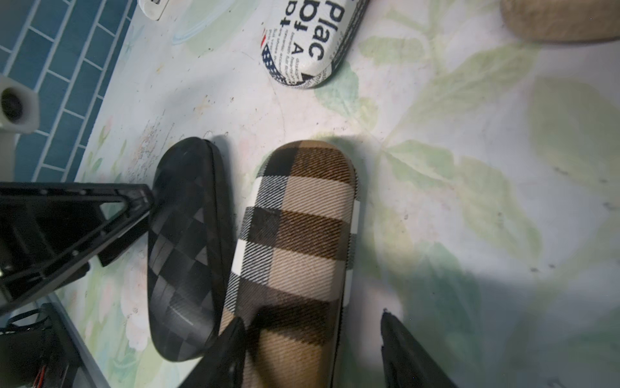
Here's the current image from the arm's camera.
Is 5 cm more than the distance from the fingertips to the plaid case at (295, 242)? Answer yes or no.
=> Yes.
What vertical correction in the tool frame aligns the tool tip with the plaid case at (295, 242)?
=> Up 2.5 cm.
